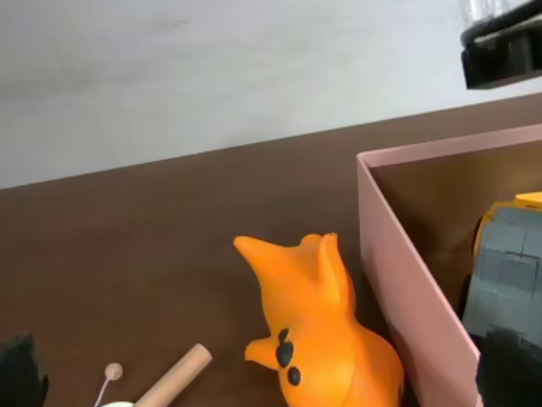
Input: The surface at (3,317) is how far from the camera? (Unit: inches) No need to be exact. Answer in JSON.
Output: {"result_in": 15}
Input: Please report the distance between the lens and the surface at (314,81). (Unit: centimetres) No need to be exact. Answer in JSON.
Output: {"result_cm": 60}
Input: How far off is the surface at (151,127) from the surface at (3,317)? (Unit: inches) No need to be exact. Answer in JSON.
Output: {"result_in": 12}
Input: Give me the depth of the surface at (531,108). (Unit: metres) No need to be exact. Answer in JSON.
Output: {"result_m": 0.60}
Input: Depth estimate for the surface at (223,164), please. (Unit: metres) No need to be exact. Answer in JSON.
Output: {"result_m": 0.58}
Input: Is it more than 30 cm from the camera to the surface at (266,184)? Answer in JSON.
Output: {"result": true}
